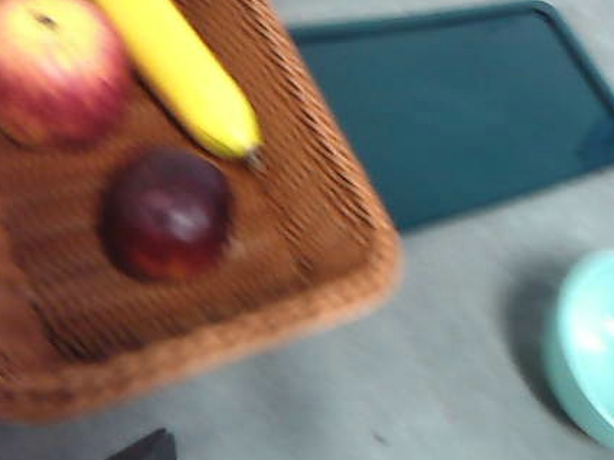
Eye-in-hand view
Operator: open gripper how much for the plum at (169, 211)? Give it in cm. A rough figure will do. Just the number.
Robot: 6
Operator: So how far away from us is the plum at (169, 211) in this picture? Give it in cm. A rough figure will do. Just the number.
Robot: 29
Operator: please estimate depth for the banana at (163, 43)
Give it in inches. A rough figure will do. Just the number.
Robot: 14
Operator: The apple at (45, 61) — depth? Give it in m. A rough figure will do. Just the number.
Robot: 0.29
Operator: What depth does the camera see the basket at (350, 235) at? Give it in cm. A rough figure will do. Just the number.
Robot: 34
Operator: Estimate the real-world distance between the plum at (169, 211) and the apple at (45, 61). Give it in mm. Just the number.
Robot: 88
